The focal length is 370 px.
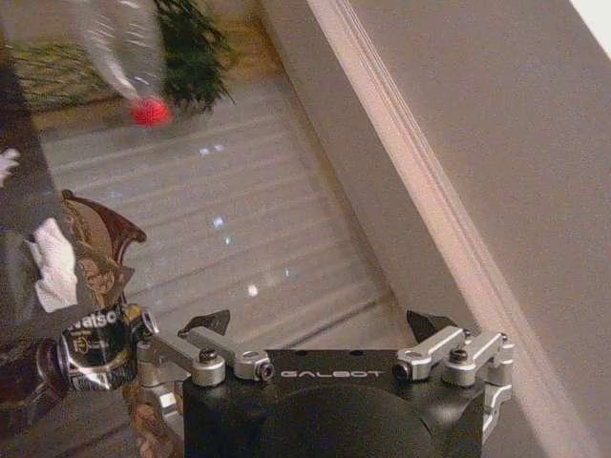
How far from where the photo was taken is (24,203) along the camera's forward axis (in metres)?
0.484

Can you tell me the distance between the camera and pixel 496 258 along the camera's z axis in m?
2.028

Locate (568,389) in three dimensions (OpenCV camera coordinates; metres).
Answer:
(1.356, 0.808, 1.882)

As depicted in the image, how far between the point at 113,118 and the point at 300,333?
2060mm

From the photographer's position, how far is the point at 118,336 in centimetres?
42.8

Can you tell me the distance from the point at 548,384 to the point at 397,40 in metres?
2.052

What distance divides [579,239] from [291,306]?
67.26 inches

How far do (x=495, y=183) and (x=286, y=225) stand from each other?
1.441m

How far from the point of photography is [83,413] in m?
0.415

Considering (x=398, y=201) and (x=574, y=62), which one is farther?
(x=398, y=201)

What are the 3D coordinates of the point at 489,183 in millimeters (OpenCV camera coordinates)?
(968, -246, 1919)

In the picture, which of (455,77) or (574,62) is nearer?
(574,62)

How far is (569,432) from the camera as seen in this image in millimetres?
1877

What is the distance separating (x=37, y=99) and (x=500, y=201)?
2.490 meters

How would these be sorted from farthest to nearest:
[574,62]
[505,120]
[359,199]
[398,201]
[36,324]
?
[359,199], [398,201], [505,120], [574,62], [36,324]

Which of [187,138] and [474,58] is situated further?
[187,138]

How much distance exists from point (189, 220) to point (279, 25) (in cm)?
167.0

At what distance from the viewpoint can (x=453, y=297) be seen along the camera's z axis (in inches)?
82.12

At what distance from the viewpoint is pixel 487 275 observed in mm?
2056

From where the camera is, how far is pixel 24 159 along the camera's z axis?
0.560 metres

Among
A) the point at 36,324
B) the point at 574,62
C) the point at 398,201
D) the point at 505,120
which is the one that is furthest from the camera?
the point at 398,201

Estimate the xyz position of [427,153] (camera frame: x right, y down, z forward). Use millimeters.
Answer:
(735, -458, 2183)

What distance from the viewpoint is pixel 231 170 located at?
9.297 feet
